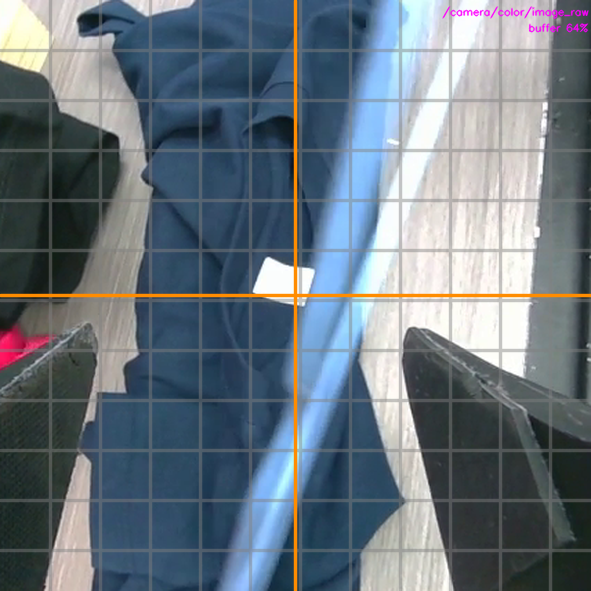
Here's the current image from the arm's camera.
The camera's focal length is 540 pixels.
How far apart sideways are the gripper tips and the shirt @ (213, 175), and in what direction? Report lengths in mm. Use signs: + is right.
-29
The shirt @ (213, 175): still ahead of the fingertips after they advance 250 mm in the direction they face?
No
